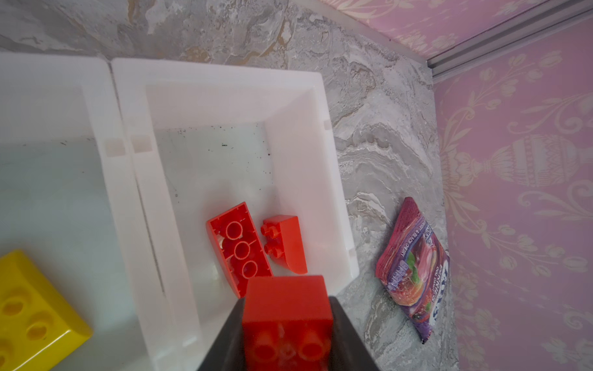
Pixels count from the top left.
At what distance from the camera does point (486, 9) appear (centimeters)? Answer in a sentence.
The distance from the camera to point (486, 9) comes out to 34.3 centimeters.
Estimate the distance that separates point (486, 9) and point (33, 95). [centimeters] Answer in a sentence.
The estimated distance from point (33, 95) to point (486, 9) is 52.2 centimeters.
Let me know whether point (72, 194) is farther from the camera than 10 centimeters.
Yes
